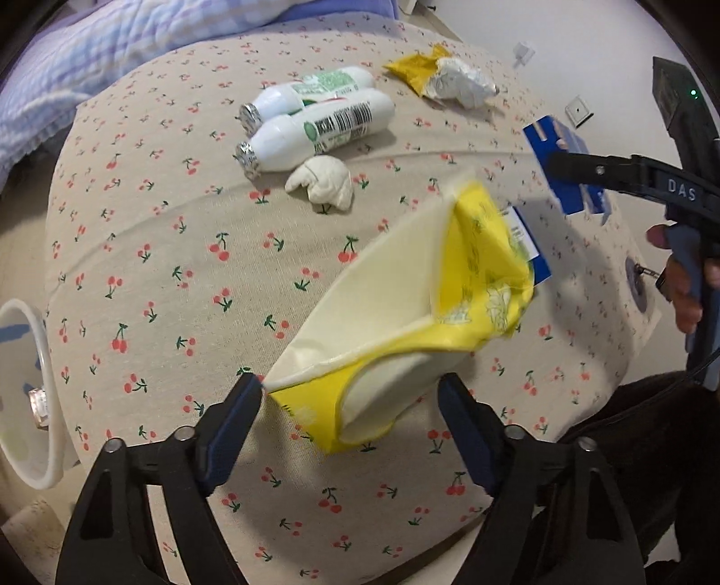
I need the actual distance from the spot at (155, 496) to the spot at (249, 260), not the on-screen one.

Straight-line distance, the spot at (155, 496) to the spot at (249, 260): 16.0 centimeters.

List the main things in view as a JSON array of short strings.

["patterned tablecloth", "two white bottles", "crumpled white item", "yellow and white wrapper", "crumpled yellow and silver wrapper", "blue and white items", "white bin", "checked bedding", "black gripper jaws", "black device marked DAS", "hand", "wall sockets"]

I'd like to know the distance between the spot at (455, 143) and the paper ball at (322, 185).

Between the spot at (455, 143) and the paper ball at (322, 185), the distance is 14.4 centimeters.

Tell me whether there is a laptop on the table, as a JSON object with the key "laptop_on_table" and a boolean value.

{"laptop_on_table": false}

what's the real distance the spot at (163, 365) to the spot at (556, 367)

The Euclidean distance from the spot at (163, 365) to the spot at (556, 367) measures 27.2 centimeters.

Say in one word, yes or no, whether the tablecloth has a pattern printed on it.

Yes

